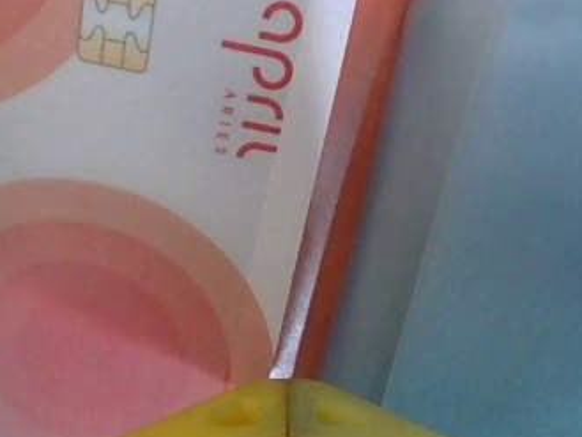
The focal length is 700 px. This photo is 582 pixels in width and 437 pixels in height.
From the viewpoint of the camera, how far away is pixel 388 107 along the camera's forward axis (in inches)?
3.46

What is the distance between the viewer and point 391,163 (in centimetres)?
8.9

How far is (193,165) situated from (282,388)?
0.031 meters

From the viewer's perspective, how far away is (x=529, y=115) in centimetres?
7.9

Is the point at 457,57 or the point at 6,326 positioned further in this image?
the point at 6,326

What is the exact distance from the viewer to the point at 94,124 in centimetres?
9.3

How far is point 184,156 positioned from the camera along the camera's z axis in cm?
9.3

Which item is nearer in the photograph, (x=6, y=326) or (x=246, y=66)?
(x=246, y=66)

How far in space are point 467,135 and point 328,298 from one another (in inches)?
1.20

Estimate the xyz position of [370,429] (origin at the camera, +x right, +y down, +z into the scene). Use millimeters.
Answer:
(9, 23, 79)

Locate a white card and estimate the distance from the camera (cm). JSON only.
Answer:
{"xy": [87, 220], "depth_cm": 9.9}

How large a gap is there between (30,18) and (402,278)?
0.060m

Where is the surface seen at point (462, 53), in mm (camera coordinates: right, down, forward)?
(20, -20, 81)

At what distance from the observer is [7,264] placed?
0.105m

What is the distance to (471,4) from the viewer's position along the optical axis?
0.262ft

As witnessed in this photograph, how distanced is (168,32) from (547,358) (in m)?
0.062

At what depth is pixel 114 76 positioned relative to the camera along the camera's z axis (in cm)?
9.1
